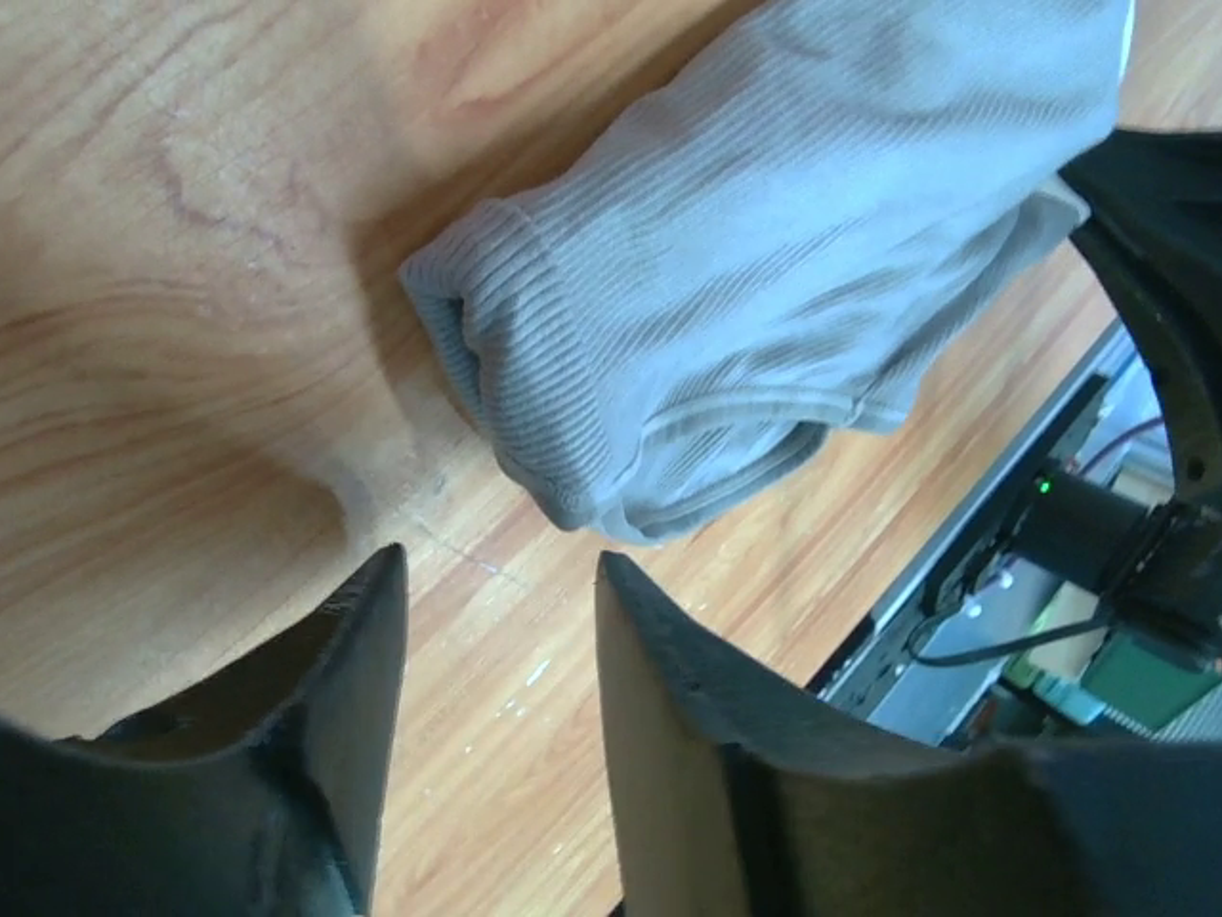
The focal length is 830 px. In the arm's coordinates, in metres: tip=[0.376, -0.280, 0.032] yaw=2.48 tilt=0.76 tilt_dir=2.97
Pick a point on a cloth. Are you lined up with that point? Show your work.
Cloth: at (697, 306)
Spot straight below the gripper: (432, 511)
Offset right in the picture ≈ 0.043 m
Offset up in the picture ≈ 0.040 m
Picture right, in the arm's axes = (cos(yaw), sin(yaw)) = (cos(2.48), sin(2.48)) = (-0.789, 0.614)
Picture up, in the arm's axes = (-sin(yaw), cos(yaw)) = (-0.614, -0.789)
Move = offset right × picture right + offset up × picture up = 0.043 × (-0.789, 0.614) + 0.040 × (-0.614, -0.789) = (-0.058, -0.005) m
Target = tip + move = (0.376, -0.280) + (-0.058, -0.005) = (0.318, -0.285) m
Length of the move = √((-0.058)² + (-0.005)²) = 0.058 m
Lined up (within 0.02 m)? 0.058 ≥ 0.02, so no
